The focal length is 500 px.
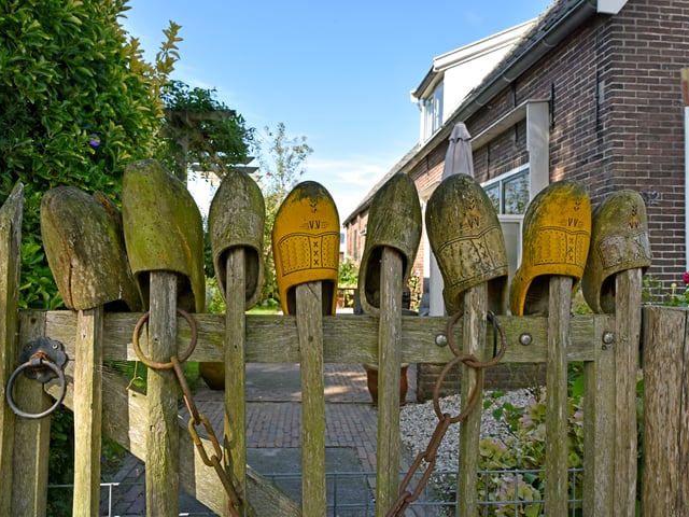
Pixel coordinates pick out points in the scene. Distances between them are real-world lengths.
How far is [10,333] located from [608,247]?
151cm

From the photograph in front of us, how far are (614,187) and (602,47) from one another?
1.54 meters

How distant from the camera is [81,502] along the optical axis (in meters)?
1.19

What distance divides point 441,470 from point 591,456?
8.86 ft

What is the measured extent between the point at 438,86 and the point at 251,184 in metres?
12.7

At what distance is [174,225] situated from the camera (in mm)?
1180

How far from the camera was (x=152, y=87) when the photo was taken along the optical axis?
308 centimetres

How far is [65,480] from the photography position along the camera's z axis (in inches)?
93.8

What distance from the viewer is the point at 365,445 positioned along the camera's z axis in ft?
14.5

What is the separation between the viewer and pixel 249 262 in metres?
1.21

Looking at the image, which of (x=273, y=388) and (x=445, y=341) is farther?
(x=273, y=388)

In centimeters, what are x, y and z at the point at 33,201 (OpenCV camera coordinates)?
(-124, -23, 198)

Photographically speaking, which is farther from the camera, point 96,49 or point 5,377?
point 96,49

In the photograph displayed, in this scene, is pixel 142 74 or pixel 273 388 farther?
pixel 273 388

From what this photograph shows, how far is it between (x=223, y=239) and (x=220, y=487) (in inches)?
23.8

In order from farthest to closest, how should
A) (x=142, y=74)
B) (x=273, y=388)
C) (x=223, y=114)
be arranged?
(x=223, y=114), (x=273, y=388), (x=142, y=74)

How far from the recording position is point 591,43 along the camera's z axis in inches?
223

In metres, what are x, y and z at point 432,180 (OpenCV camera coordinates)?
(2.09, -1.86, 12.06)

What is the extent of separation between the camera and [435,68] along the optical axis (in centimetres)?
1232

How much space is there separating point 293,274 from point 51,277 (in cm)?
132

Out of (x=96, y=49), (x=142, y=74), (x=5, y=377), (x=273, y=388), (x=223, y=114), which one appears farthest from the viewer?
(x=223, y=114)

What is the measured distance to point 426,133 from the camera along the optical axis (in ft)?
46.7

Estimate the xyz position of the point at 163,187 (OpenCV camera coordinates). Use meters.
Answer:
(-0.43, -0.17, 1.18)
